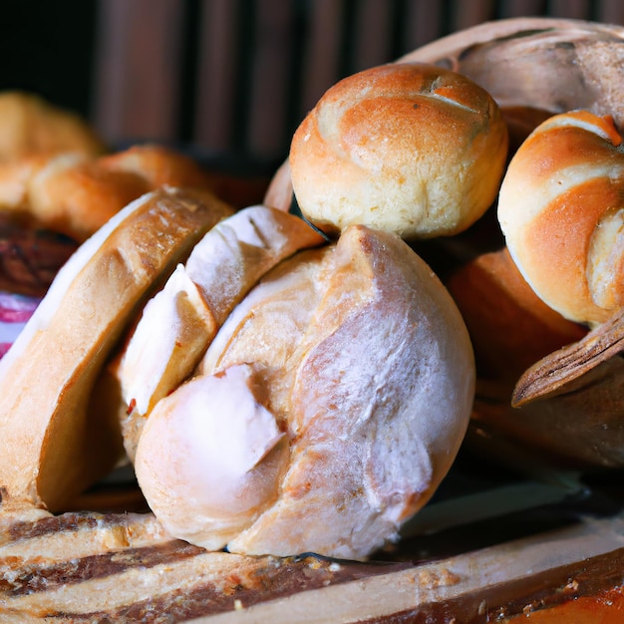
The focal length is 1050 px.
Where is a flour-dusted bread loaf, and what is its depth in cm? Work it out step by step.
Position in the image: (317, 409)
Edges: (182, 537), (443, 286)
Size in the image = sqrt((443 - 182)**2 + (537 - 286)**2) = 362 px
Actual size ~ 14.0 cm
Distance from the camera = focal length * actual size / size in the image = 1050 * 14.0 / 362 = 40.6 cm
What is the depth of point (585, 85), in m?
0.49
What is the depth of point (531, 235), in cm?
42.0
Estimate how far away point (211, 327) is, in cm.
42.1
